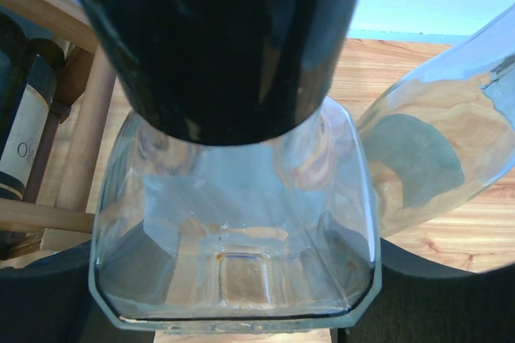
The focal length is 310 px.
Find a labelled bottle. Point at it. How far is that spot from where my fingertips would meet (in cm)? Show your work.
Where the fingertips would meet: pixel (245, 209), depth ≈ 14.9 cm
Labelled bottle: pixel (457, 121), depth ≈ 14.5 cm
Forward = object depth − fingertip depth = 14.5 − 14.9 = -0.4 cm
Right of the fingertips ≈ 10.1 cm
Down from the fingertips ≈ -4.3 cm
Total distance = √(forward² + right² + down²) = √((-0.4)² + 10.1² + (-4.3)²) = 11.0 cm
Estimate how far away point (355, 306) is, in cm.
7.5
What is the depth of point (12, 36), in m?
0.160
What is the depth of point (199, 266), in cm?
7.6
